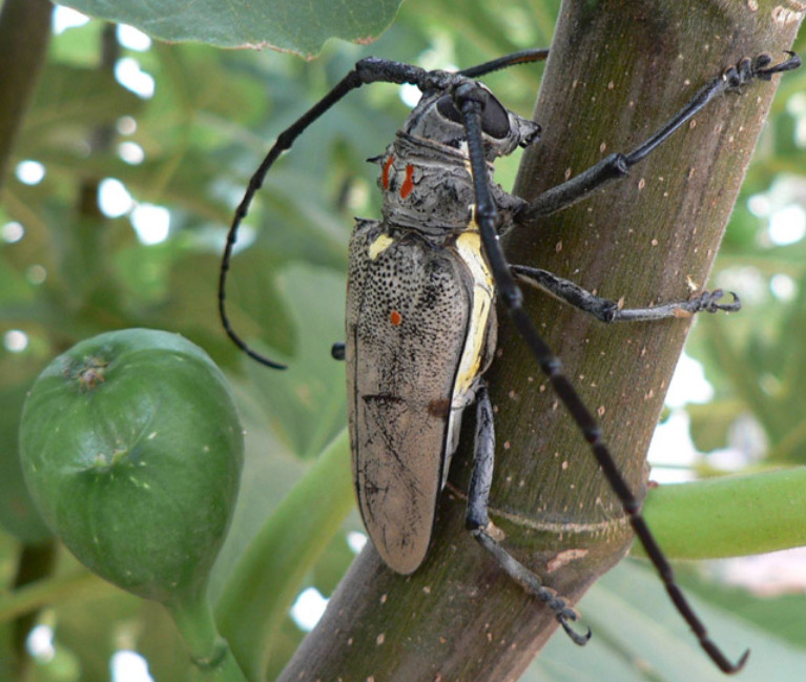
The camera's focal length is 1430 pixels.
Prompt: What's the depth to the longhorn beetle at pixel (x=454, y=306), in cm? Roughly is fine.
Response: Approximately 13 centimetres.

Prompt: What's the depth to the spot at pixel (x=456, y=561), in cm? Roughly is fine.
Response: Approximately 11 centimetres.

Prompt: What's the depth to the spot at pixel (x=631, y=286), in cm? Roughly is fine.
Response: Approximately 11 centimetres.

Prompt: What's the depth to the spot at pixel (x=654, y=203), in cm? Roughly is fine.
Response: Approximately 11 centimetres.

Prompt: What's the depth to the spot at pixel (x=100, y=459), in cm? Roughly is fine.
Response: Approximately 11 centimetres.

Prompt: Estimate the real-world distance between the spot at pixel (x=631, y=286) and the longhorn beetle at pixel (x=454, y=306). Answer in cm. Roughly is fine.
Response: Looks like 2 centimetres.

